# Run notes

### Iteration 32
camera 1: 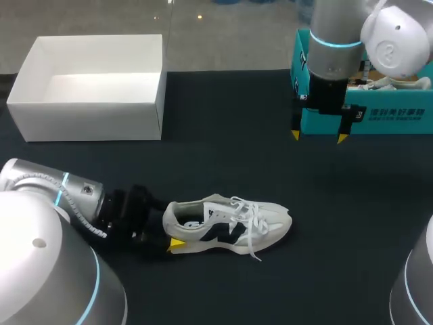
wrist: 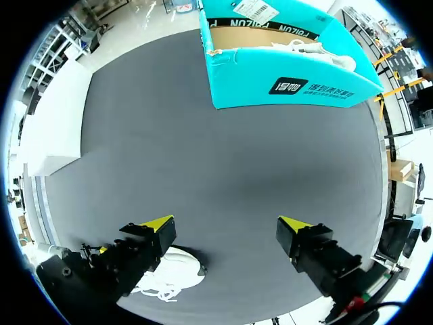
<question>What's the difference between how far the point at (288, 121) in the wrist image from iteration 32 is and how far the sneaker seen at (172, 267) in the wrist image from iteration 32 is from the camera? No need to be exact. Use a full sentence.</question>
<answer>Along the optical axis, the point at (288, 121) in the wrist image from iteration 32 lies beyond the sneaker seen at (172, 267) in the wrist image from iteration 32 by 6 cm.</answer>
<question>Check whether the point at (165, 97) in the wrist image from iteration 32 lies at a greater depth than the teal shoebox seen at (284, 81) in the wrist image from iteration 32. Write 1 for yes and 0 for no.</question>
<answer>1</answer>

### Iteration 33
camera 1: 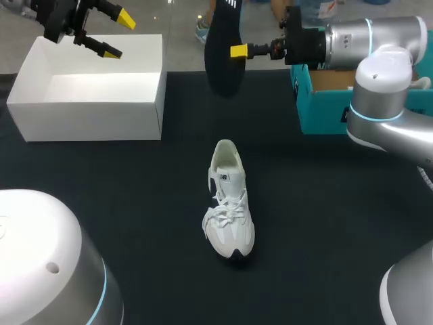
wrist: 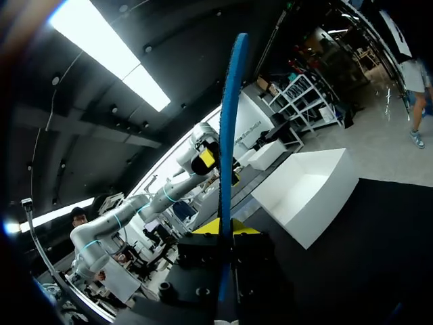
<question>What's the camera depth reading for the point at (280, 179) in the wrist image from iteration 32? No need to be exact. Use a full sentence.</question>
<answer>The estimated depth of the point at (280, 179) in the wrist image from iteration 32 from the camera is 27 cm.</answer>
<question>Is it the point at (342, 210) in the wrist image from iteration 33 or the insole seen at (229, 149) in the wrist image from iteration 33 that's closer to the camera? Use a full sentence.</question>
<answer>Measured from the camera, the closer of the point at (342, 210) in the wrist image from iteration 33 and the insole seen at (229, 149) in the wrist image from iteration 33 is the insole seen at (229, 149) in the wrist image from iteration 33.</answer>
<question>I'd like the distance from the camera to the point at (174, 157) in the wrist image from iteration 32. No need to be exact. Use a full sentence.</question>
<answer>In camera coordinates, the point at (174, 157) in the wrist image from iteration 32 has a depth of 26 cm.</answer>
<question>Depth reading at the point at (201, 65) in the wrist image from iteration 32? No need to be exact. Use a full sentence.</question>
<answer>The depth of the point at (201, 65) in the wrist image from iteration 32 is 26 cm.</answer>
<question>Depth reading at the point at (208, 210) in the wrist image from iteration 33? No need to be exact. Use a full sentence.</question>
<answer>The point at (208, 210) in the wrist image from iteration 33 is at a depth of 170 cm.</answer>
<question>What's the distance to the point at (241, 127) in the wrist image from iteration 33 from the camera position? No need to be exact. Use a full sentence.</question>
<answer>Along the camera's viewing axis, the point at (241, 127) in the wrist image from iteration 33 is 466 cm out.</answer>
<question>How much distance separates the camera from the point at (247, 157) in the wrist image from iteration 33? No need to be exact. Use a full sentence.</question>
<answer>The point at (247, 157) in the wrist image from iteration 33 lies at roughly 238 cm from the camera.</answer>
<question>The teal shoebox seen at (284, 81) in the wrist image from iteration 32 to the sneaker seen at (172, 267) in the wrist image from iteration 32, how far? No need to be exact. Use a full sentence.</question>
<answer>Measured point to point, the teal shoebox seen at (284, 81) in the wrist image from iteration 32 and the sneaker seen at (172, 267) in the wrist image from iteration 32 are 38 cm apart.</answer>
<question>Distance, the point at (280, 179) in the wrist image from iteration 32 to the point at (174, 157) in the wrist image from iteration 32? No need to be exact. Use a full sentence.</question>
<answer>The vector from the point at (280, 179) in the wrist image from iteration 32 to the point at (174, 157) in the wrist image from iteration 32 has a length of 21 cm.</answer>
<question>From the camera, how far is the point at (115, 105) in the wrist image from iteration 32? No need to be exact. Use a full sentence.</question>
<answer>Looking through the camera, the point at (115, 105) in the wrist image from iteration 32 is about 25 cm away.</answer>
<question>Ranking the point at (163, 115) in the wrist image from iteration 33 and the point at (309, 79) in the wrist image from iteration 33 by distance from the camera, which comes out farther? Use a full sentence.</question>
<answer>Measured from the camera, the farther of the point at (163, 115) in the wrist image from iteration 33 and the point at (309, 79) in the wrist image from iteration 33 is the point at (163, 115) in the wrist image from iteration 33.</answer>
